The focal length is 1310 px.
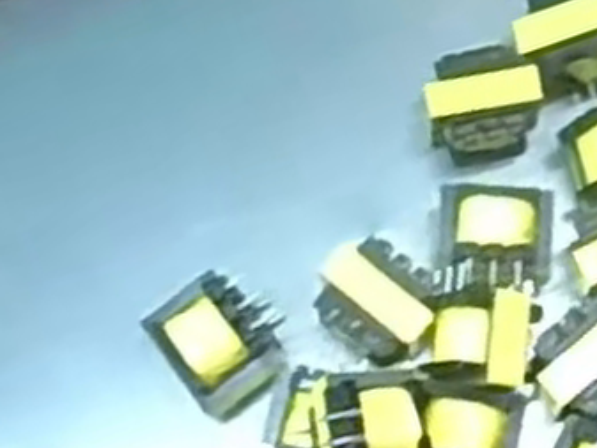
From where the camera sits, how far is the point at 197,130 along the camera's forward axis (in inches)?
11.90

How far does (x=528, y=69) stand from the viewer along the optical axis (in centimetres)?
27.9

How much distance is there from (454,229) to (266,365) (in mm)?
47

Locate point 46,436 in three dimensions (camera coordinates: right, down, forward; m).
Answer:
(-0.052, 0.044, 0.284)

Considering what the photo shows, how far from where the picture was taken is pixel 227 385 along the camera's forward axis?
0.270 m

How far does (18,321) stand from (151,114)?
2.12 inches

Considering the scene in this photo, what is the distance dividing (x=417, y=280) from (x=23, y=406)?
3.43 inches

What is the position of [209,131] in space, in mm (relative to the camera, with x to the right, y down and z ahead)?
(-20, -21, 302)

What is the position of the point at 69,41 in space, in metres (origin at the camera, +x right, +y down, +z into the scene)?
(-0.052, -0.042, 0.308)

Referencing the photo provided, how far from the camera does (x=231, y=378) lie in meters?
0.270

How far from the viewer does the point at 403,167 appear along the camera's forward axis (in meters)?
0.296

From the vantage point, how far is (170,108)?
0.304 m

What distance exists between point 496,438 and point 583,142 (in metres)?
0.066

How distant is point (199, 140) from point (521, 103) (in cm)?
7.4

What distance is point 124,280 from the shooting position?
29.2 centimetres

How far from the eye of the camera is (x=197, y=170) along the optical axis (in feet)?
0.980

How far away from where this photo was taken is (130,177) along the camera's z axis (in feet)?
0.981

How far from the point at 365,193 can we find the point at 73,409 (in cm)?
7.7
